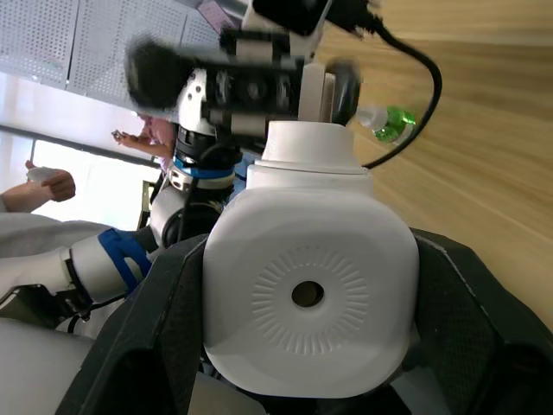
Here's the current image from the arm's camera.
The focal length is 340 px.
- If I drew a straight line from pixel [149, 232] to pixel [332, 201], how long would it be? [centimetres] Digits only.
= 29.6
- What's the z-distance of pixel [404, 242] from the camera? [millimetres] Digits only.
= 83
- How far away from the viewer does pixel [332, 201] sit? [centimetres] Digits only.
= 8.2
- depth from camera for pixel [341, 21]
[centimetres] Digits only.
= 19.9
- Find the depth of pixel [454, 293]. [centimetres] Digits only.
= 7.0
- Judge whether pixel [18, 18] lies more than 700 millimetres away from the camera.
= Yes
